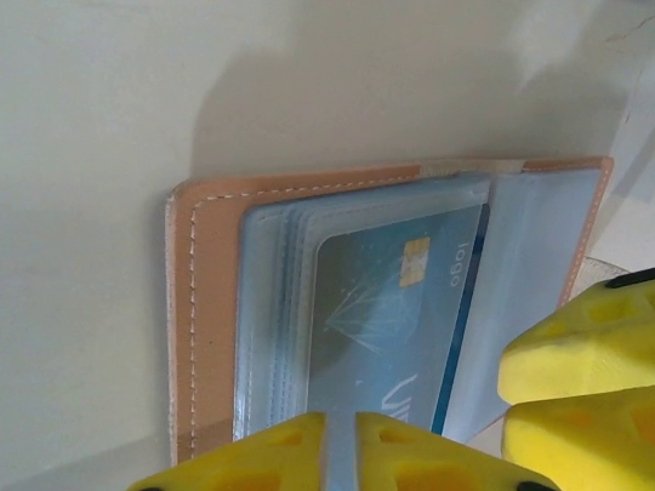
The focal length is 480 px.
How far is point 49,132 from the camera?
64mm

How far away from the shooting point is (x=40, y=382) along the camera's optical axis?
74 millimetres

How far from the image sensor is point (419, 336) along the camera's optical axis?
0.115 metres

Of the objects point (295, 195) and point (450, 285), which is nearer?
point (295, 195)

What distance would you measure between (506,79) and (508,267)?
51 millimetres

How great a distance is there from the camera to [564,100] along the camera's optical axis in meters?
0.146

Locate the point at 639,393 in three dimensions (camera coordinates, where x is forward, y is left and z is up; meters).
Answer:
(0.084, -0.057, -0.027)

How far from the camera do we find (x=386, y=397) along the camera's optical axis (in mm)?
115

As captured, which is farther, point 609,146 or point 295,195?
point 609,146

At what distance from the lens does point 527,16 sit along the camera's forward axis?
120 mm

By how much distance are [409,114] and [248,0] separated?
4.4 cm

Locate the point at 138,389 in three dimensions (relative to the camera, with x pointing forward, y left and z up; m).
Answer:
(0.086, 0.034, -0.026)

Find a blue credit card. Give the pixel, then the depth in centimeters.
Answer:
[387, 321], 10.5 centimeters

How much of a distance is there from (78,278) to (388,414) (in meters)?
0.079

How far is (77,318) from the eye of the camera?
74 mm

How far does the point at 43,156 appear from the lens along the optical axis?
64 millimetres

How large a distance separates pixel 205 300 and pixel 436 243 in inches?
2.09

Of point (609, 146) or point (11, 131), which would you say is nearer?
point (11, 131)
